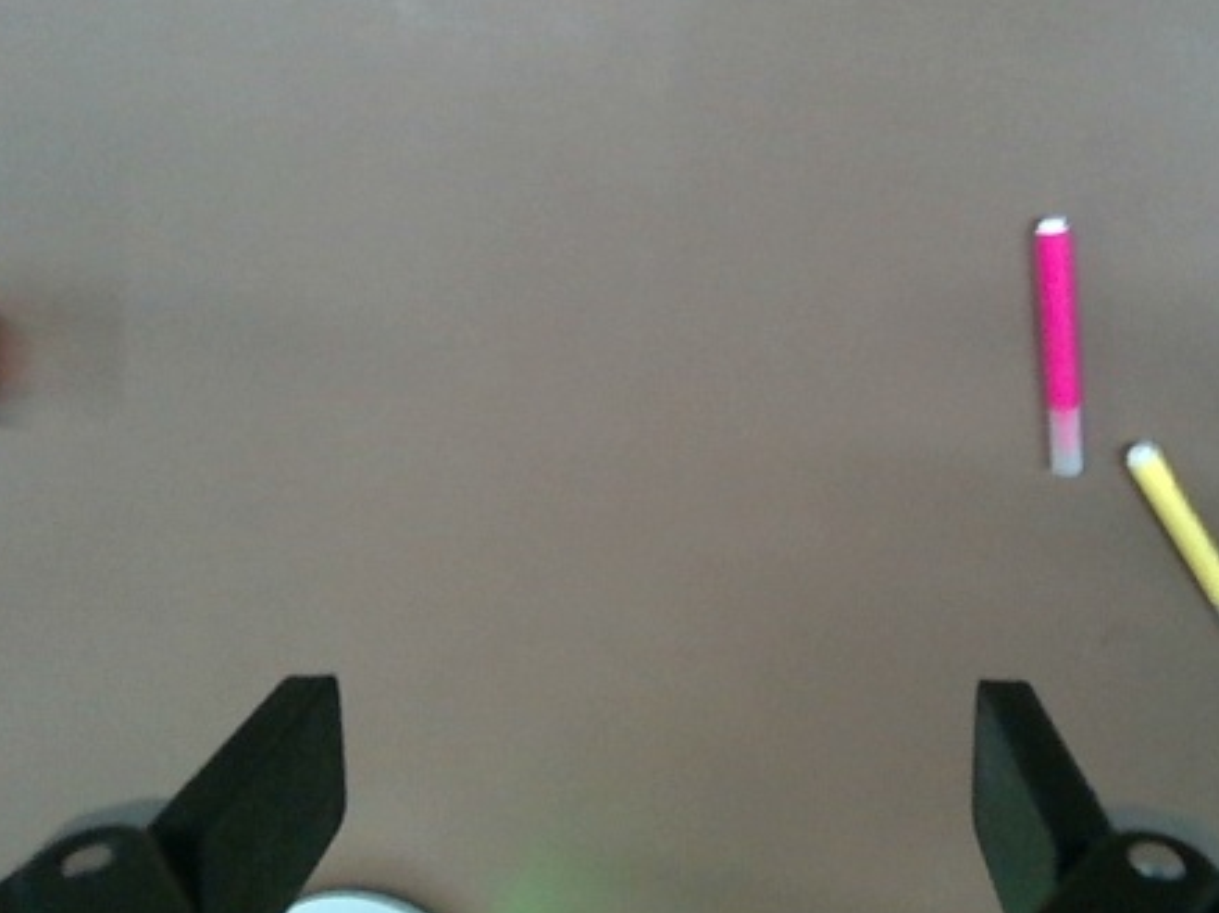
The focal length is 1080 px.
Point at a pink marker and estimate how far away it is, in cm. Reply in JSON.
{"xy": [1056, 348], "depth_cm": 54.1}
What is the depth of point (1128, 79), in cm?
52.1
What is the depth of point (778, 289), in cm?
55.7
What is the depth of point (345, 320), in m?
0.58
